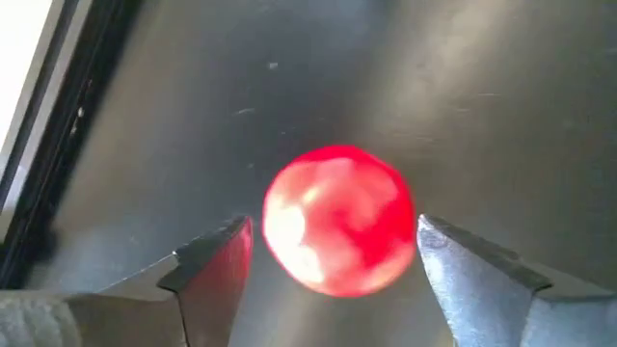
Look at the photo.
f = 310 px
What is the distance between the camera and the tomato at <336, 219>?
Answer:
Looks like 115 millimeters.
